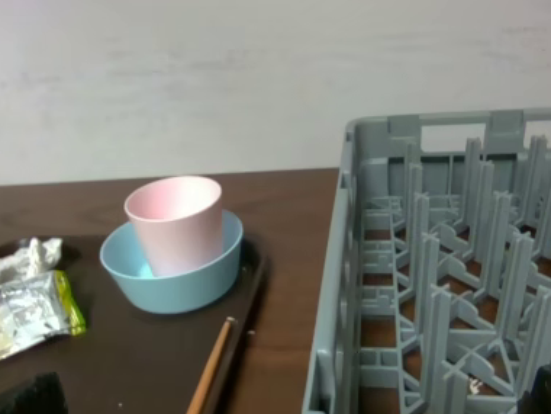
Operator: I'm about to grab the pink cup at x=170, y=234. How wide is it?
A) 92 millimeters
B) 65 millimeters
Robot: B) 65 millimeters
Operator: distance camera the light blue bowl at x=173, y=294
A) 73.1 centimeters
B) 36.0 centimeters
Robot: B) 36.0 centimeters
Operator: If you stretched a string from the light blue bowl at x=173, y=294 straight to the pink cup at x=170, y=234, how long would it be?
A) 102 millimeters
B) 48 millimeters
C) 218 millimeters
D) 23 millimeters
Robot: B) 48 millimeters
